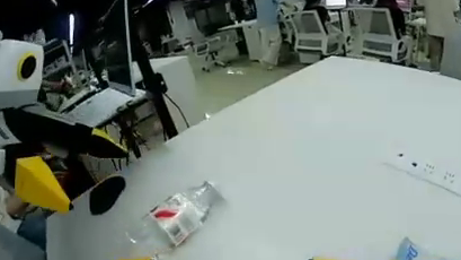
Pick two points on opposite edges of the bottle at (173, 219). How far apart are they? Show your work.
Physical span ≈ 5.8 cm
Edges: (161, 203), (187, 238)
Apparent span = √((187 - 161)² + (238 - 203)²) = 44 px
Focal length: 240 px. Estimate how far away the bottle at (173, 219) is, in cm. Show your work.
Distance from the camera = focal length · physical span / apparent span = 240 · 5.8 / 44 = 31.6 cm
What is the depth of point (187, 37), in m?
4.96
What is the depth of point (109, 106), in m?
0.49
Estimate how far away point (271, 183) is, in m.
0.37
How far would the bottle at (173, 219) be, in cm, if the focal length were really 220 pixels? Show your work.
Distance from the camera = focal length · physical span / apparent span = 220 · 5.8 / 44 = 29.0 cm
